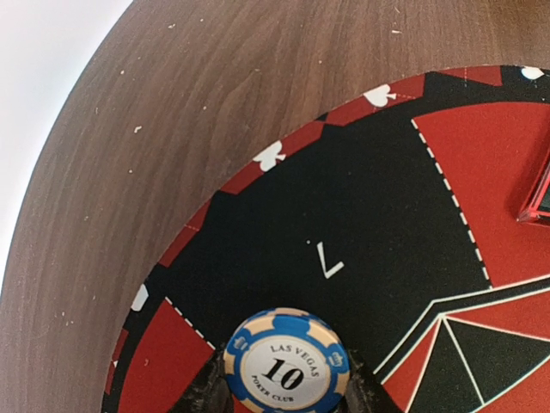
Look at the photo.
Question: What depth does the camera see the blue-and-white poker chip at <285, 362> at (cm)?
Answer: 8.0 cm or so.

Question: Farther one, the round red-and-black mat at <481, 172> or the point at <336, 131>?
Answer: The point at <336, 131>, I'd say.

Question: What's the camera depth reading for the point at <501, 60> (cm)?
Answer: 11.1 cm from the camera.

Question: The point at <453, 162> is how far from the camera (cm)?
Answer: It's 10.5 cm away.

Question: In terms of distance to the camera, which is greater: the point at <194, 282> or the point at <52, 310>?
Answer: My answer is the point at <52, 310>.

